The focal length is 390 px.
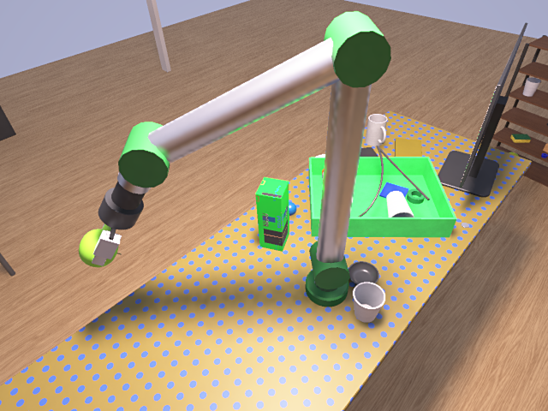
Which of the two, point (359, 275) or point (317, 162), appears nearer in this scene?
point (359, 275)

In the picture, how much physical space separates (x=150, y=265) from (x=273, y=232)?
1.288 m

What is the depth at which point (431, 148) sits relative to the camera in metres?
1.458

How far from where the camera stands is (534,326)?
1776mm

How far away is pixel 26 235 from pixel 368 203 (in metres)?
2.117

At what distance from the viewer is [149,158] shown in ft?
2.135

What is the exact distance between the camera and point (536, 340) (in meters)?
1.727

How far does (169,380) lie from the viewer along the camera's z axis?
2.751ft

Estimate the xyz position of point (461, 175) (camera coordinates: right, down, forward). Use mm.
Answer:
(639, -104, 1317)

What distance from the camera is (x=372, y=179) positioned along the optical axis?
1327mm

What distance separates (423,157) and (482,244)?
115.6cm

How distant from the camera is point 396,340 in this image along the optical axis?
0.892 m

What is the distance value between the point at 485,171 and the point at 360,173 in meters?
0.427

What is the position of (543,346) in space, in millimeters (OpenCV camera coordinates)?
(1191, 623, 1705)

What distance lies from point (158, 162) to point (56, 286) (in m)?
1.754

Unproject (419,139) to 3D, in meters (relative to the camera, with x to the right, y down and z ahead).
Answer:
(0.569, -0.255, 1.503)

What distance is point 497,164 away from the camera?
1.353 metres

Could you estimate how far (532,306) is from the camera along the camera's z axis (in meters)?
1.853

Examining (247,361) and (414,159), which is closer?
(247,361)

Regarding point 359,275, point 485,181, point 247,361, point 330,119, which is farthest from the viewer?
point 485,181

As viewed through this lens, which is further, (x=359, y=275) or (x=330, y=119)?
(x=359, y=275)

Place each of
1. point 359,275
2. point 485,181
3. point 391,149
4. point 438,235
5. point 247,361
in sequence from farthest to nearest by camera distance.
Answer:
point 391,149 → point 485,181 → point 438,235 → point 359,275 → point 247,361

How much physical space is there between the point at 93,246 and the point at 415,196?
0.957 metres
